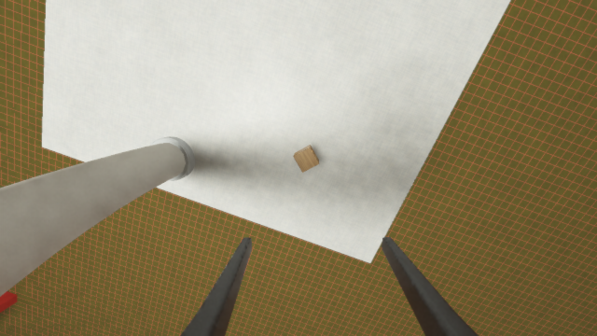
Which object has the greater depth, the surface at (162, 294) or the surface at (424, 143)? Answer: The surface at (162, 294).
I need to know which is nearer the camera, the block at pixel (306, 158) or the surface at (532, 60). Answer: The block at pixel (306, 158).
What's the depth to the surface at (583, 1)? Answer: About 858 millimeters.
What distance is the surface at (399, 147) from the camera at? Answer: About 420 millimeters.
